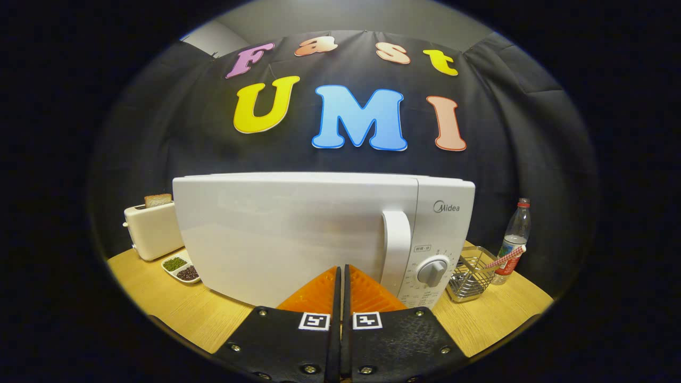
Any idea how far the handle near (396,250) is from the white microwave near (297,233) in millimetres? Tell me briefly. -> About 89mm apart.
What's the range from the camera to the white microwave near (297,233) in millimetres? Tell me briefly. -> It's about 154mm away.
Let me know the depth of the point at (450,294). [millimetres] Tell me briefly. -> I'd estimate 230mm.
